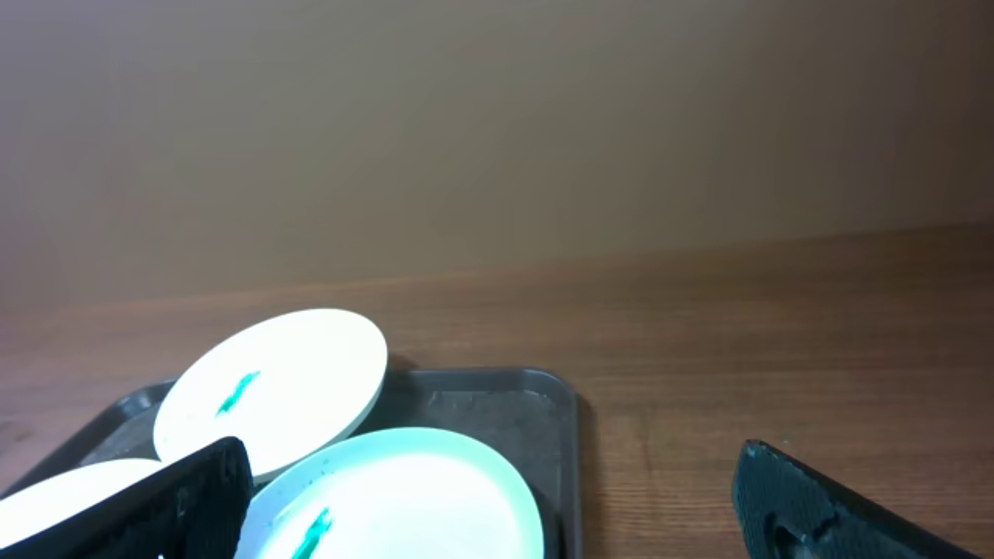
can you tell me if the white plate at <281, 388> is down or up from the smeared plate at <70, 491> in the picture?
Up

Is the claw hovering to the left of the white plate at <281, 388>? True or false?
False

Is the gripper located left or right of the smeared plate at <70, 491> in the camera view?
Right

